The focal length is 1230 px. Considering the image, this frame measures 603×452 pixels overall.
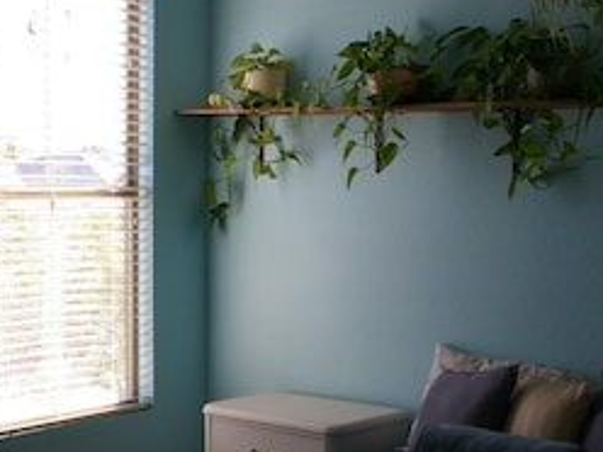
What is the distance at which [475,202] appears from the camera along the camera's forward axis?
4.22m

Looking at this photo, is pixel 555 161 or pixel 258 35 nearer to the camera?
pixel 555 161

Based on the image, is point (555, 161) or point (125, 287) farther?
point (125, 287)

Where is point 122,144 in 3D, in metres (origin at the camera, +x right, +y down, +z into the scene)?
(-0.68, -0.31, 4.72)

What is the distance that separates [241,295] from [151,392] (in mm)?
529

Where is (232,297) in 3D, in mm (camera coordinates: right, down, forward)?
(-280, 292, 4971)

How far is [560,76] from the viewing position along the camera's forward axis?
385cm

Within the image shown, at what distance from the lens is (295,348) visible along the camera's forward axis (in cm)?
478

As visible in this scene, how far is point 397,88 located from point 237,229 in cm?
107

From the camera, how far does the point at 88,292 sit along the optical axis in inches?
181

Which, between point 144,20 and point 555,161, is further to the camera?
point 144,20

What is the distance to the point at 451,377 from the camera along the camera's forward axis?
399 cm

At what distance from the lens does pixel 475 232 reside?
13.9ft

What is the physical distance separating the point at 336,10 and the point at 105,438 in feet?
5.98

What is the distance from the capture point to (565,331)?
13.2ft

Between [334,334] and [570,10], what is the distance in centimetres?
150

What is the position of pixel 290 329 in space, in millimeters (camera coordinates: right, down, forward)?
(-43, 406, 4794)

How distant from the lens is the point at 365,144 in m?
4.51

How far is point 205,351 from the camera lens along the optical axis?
5.06 m

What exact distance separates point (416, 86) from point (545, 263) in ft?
2.47

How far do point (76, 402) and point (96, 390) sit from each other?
104 mm
